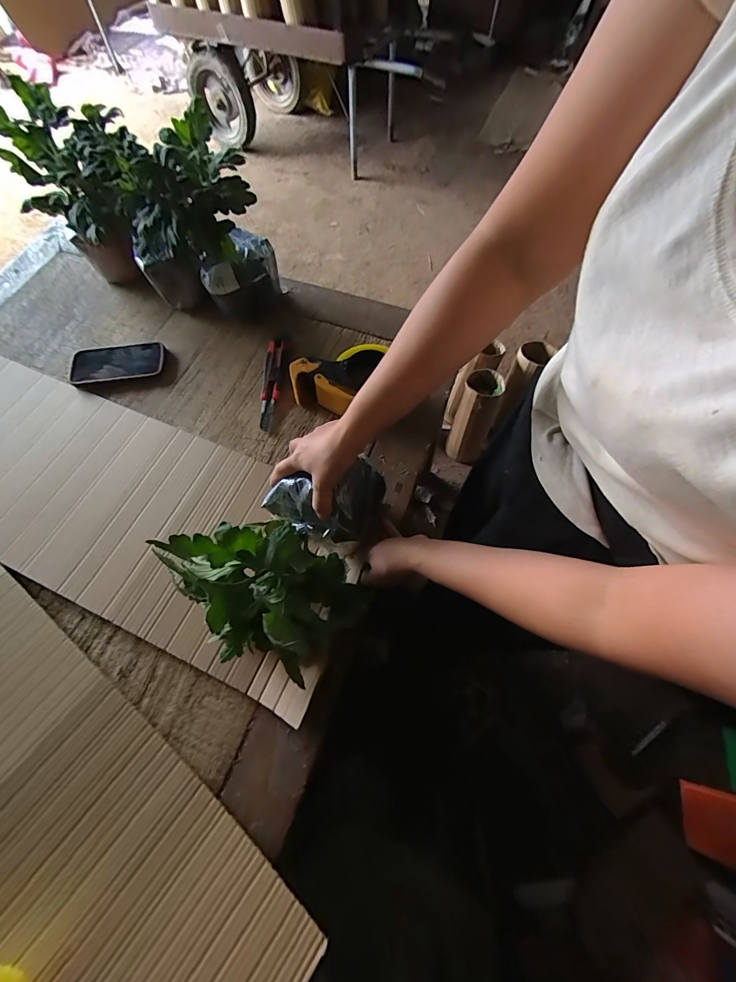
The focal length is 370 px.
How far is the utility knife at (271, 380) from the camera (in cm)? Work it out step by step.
Opposite edges: (277, 339), (265, 432)
Physical span parallel to the image plane ~ 16.0 cm
Apparent span = sqrt((277 - 265)**2 + (432 - 339)**2) = 94 px
Distance from the camera = focal length * physical span / apparent span = 370 * 16.0 / 94 = 63.0 cm
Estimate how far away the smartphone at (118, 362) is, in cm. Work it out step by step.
Opposite edges: (70, 370), (166, 357)
Physical span parallel to the image plane ~ 17.4 cm
Apparent span = sqrt((166 - 70)**2 + (370 - 357)**2) = 97 px
Distance from the camera = focal length * physical span / apparent span = 370 * 17.4 / 97 = 66.4 cm
